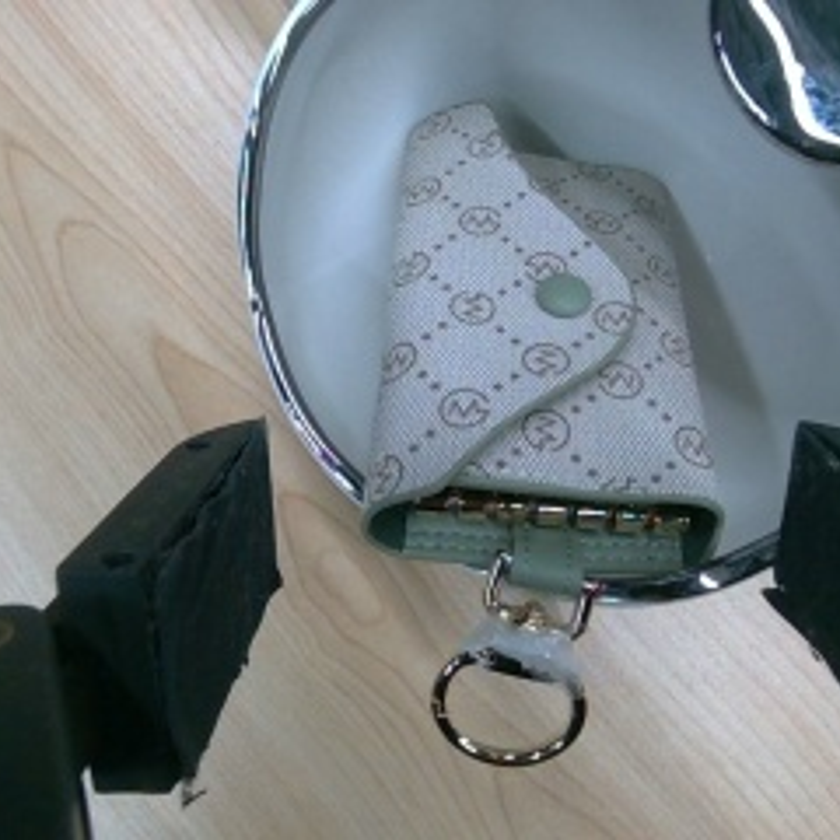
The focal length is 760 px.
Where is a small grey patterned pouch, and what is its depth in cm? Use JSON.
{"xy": [540, 463], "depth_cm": 13.1}
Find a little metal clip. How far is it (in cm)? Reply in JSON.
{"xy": [516, 645], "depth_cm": 13.3}
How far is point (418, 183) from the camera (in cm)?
17.0
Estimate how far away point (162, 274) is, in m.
0.215
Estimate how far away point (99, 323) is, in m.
0.214
